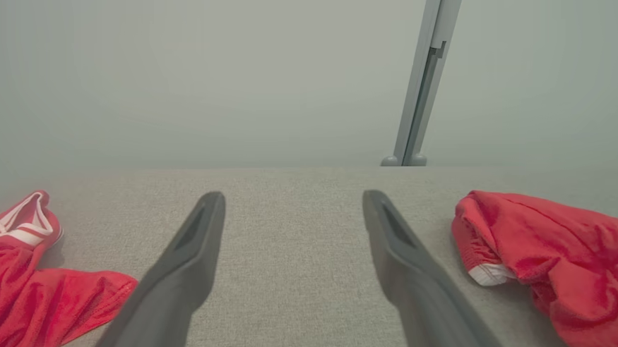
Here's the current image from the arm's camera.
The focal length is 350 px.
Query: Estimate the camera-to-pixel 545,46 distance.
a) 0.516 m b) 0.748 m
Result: b)
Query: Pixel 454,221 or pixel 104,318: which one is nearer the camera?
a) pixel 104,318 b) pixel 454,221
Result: a)
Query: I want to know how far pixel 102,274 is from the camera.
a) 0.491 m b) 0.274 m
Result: b)
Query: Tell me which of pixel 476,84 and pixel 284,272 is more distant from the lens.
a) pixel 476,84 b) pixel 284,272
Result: a)
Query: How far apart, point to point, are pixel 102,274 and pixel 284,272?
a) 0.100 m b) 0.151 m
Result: b)
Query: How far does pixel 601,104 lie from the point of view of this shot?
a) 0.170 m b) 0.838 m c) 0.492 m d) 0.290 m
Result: b)
